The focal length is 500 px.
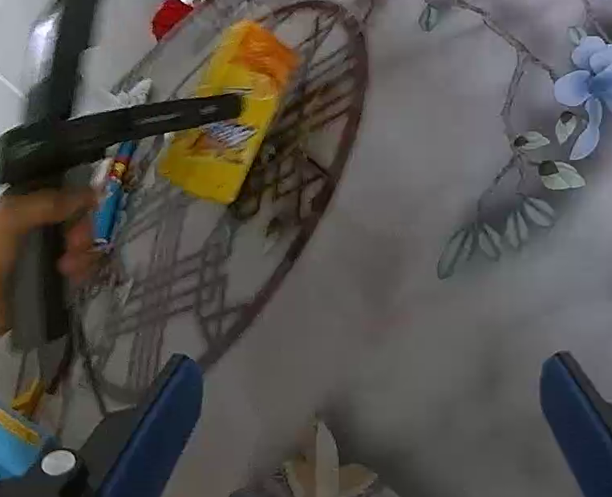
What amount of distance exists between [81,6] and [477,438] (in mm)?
299

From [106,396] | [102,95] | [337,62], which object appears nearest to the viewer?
[337,62]

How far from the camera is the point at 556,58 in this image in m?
0.22

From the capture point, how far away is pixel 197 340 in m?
0.34

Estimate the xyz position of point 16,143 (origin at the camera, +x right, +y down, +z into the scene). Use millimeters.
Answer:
(-157, -54, 228)

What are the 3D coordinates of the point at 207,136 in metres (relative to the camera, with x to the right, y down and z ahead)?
(-0.071, -0.078, 0.341)

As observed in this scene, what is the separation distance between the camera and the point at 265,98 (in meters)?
0.36

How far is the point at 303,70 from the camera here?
397 millimetres

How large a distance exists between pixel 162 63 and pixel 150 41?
0.43 m

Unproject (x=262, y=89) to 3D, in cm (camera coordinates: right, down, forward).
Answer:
(-3.4, -11.9, 35.8)

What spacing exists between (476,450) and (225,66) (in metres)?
0.30

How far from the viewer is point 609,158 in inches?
7.08

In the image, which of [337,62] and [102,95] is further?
[102,95]

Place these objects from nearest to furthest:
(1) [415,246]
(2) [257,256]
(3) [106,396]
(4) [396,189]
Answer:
(1) [415,246] → (4) [396,189] → (2) [257,256] → (3) [106,396]

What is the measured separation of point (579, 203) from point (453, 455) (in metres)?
0.12

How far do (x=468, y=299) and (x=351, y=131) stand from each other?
0.15m

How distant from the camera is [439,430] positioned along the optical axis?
0.19 meters

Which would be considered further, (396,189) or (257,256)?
(257,256)

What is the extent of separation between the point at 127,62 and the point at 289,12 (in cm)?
70.9

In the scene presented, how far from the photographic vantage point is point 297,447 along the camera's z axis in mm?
237

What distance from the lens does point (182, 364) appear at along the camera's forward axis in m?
0.11

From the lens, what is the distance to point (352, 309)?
25.0 cm

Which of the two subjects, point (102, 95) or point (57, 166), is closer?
point (57, 166)
